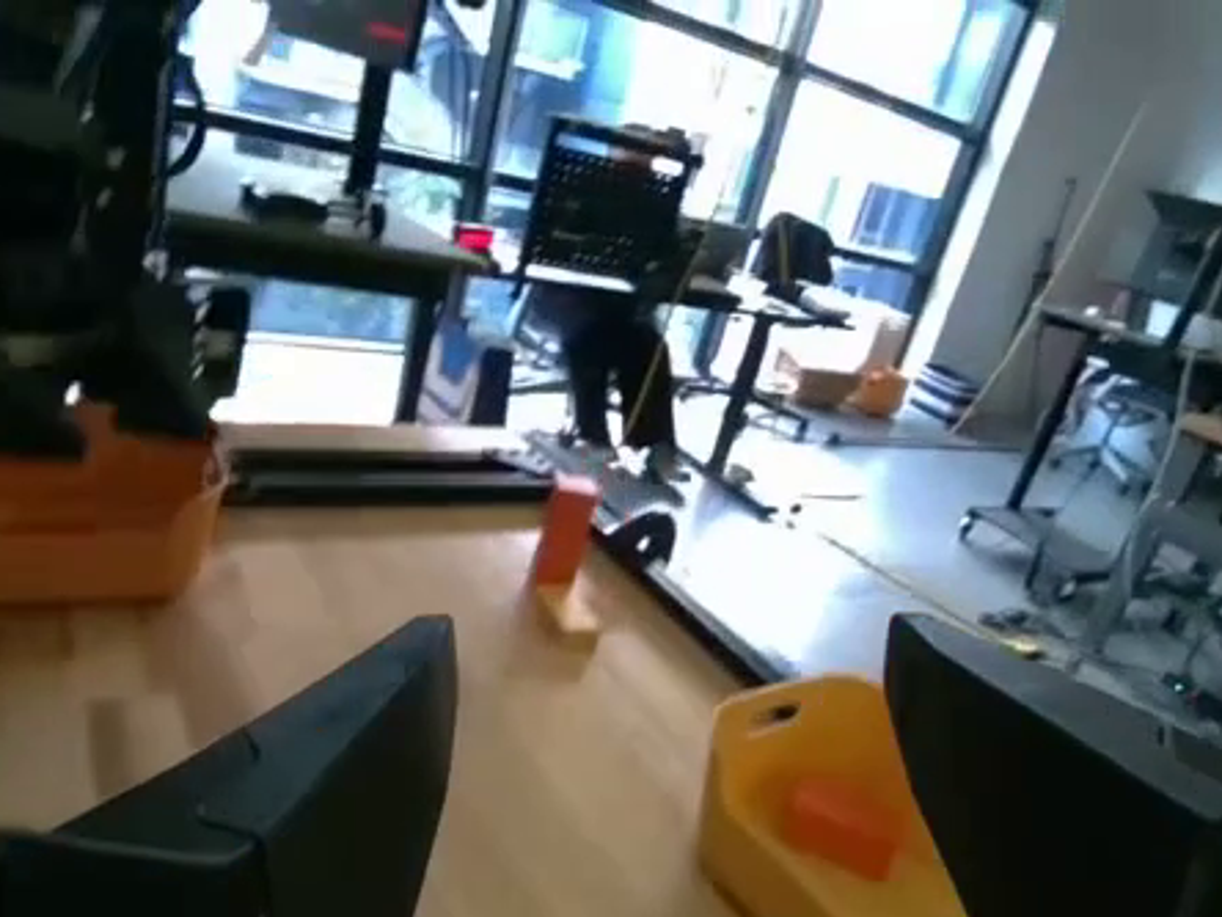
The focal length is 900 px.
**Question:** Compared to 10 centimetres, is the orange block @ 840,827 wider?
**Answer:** Nope

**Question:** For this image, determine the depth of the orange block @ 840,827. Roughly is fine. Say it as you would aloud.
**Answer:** Forty-eight centimetres

